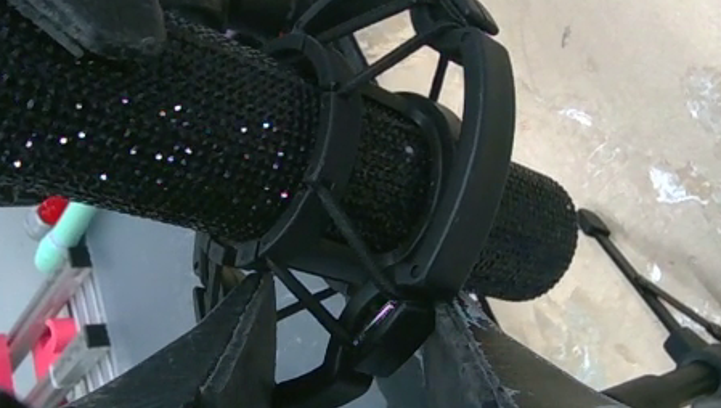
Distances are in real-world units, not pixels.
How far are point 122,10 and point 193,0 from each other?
1.398 feet

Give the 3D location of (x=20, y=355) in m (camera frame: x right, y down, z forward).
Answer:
(-0.501, 0.222, 1.035)

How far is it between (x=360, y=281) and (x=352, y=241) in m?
0.012

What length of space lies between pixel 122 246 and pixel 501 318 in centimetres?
52.8

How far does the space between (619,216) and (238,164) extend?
32.0 centimetres

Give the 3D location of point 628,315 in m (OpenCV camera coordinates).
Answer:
(0.150, 0.062, 0.393)

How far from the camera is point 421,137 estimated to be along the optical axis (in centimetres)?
14.9

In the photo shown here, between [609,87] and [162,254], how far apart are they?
518 millimetres

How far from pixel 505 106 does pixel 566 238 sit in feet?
0.258

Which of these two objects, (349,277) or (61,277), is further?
(61,277)

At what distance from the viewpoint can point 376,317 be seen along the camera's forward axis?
0.424 feet

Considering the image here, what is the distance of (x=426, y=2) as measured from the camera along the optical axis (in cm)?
14.2

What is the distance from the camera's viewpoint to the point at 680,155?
1.222 ft

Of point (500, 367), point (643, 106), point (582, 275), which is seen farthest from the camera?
point (582, 275)

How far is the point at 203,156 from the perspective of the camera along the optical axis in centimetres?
12.3

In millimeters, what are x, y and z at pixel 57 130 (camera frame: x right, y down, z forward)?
(-48, -12, 109)

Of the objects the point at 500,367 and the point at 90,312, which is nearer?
the point at 500,367

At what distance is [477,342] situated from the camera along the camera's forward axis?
10.2 cm

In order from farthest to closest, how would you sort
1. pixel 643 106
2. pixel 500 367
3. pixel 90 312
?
pixel 90 312 > pixel 643 106 > pixel 500 367

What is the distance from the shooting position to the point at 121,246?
2.720ft

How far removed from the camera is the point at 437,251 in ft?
0.404

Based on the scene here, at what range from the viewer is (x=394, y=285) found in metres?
0.128

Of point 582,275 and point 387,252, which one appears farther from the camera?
point 582,275
